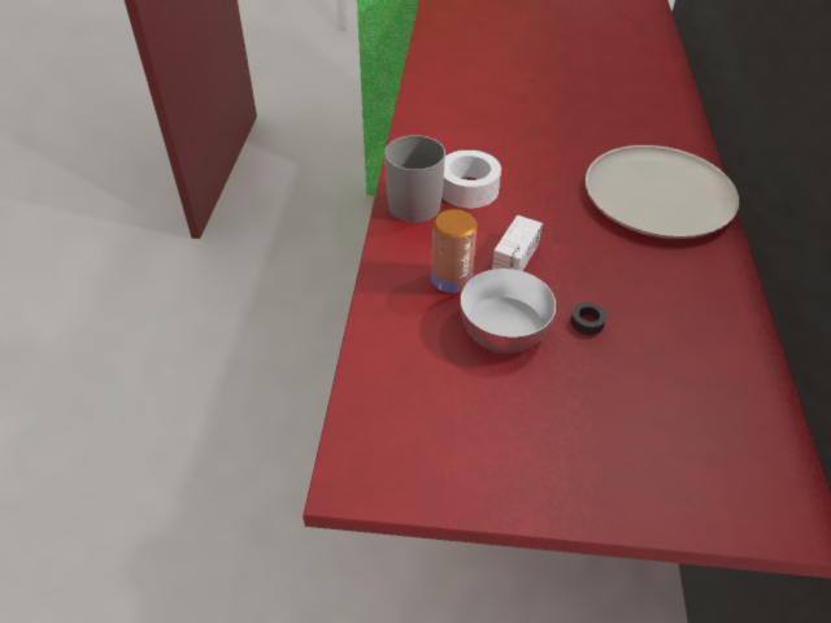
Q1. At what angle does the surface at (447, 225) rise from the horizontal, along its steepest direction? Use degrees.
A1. 1

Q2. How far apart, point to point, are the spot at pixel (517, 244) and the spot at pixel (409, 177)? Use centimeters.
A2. 21.1

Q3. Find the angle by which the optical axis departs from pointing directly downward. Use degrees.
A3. 44

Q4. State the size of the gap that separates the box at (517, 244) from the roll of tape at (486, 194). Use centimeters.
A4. 9.6

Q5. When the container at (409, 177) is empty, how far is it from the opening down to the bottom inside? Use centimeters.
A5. 11.0

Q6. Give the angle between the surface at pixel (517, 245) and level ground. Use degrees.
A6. 1

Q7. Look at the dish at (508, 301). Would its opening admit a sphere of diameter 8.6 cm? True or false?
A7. True.

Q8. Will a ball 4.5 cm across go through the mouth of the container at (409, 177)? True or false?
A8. True.

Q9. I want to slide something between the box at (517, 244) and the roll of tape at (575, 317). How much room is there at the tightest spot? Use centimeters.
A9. 11.0

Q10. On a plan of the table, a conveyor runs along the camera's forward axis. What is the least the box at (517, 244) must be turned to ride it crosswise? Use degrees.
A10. 63

